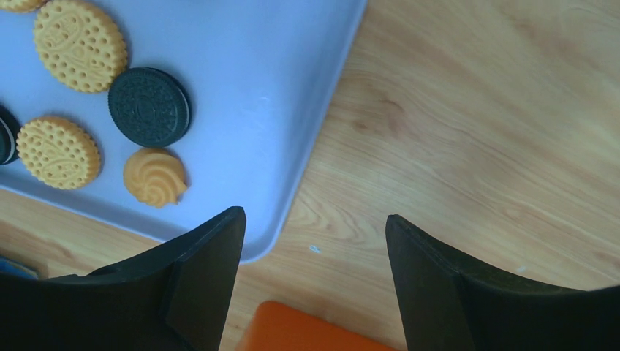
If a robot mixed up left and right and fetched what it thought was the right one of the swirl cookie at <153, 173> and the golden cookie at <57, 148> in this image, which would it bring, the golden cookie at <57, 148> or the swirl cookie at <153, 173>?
the golden cookie
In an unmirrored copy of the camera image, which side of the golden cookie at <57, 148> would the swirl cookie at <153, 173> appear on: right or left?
right
